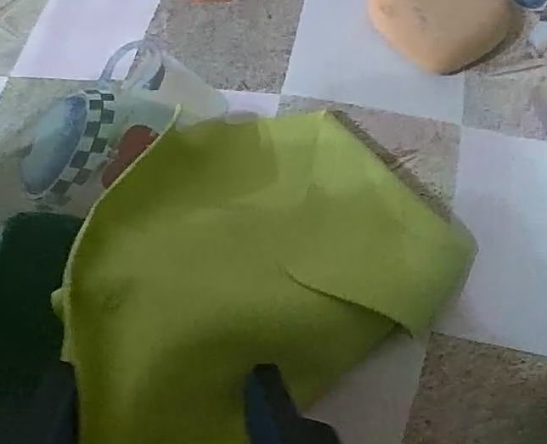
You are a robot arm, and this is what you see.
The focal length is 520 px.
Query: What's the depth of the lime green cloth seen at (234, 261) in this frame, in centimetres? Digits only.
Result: 13.2
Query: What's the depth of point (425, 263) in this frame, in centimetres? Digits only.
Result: 13.8
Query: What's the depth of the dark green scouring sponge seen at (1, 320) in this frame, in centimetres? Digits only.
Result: 13.1
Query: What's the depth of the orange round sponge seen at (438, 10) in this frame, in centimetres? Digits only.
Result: 15.8
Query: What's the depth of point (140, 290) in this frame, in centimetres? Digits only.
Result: 12.1
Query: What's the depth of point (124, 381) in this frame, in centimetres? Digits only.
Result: 11.1
